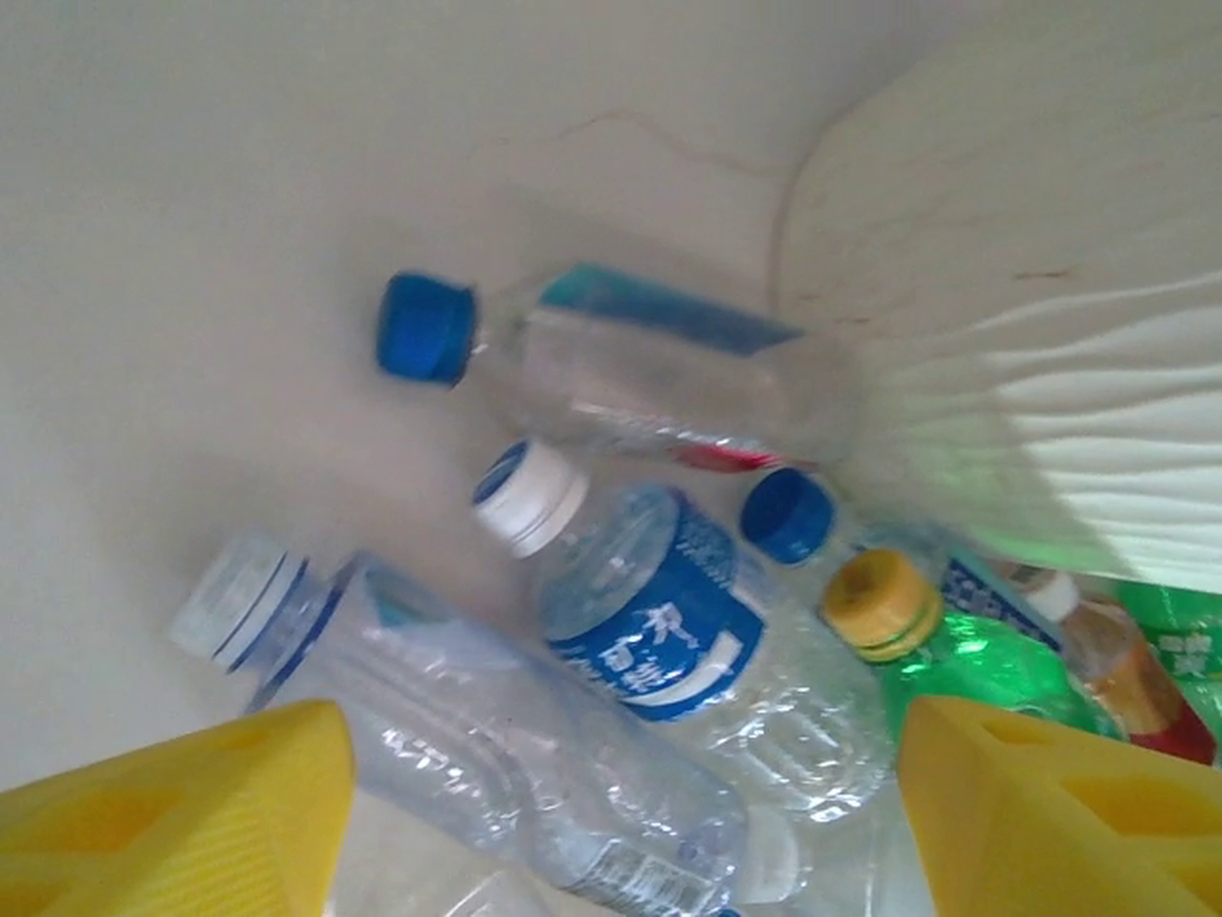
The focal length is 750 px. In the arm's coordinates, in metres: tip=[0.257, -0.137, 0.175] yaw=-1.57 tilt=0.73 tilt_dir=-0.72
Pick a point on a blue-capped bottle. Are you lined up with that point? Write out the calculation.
Blue-capped bottle: at (611, 373)
Where the gripper would land, going straight down: (399, 625)
Error right in the image ≈ 0.058 m
Error up in the image ≈ 0.069 m
Image right, in the arm's axes = (cos(yaw), sin(yaw)) = (cos(-1.57), sin(-1.57)) = (0.001, -1.000)
Image up, in the arm's axes = (-sin(yaw), cos(yaw)) = (1.000, 0.001)
Move = error right × image right + error up × image up = 0.058 × (0.001, -1.000) + 0.069 × (1.000, 0.001) = (0.069, -0.058) m
Target = tip + move = (0.257, -0.137) + (0.069, -0.058) = (0.326, -0.195) m
Distance to move = √(0.069² + (-0.058)²) = 0.090 m
Lined up (within 0.02 m)? 0.090 ≥ 0.02, so no
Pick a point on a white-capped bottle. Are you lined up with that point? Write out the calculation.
White-capped bottle: at (640, 612)
Where the gripper would land, going straight down: (399, 625)
Error right in the image ≈ 0.061 m
Error up in the image ≈ 0.001 m
Image right, in the arm's axes = (cos(yaw), sin(yaw)) = (cos(-1.57), sin(-1.57)) = (0.001, -1.000)
Image up, in the arm's axes = (-sin(yaw), cos(yaw)) = (1.000, 0.001)
Move = error right × image right + error up × image up = 0.061 × (0.001, -1.000) + 0.001 × (1.000, 0.001) = (0.001, -0.061) m
Target = tip + move = (0.257, -0.137) + (0.001, -0.061) = (0.258, -0.198) m
Distance to move = √(0.001² + (-0.061)²) = 0.061 m
Lined up (within 0.02 m)? 0.061 ≥ 0.02, so no
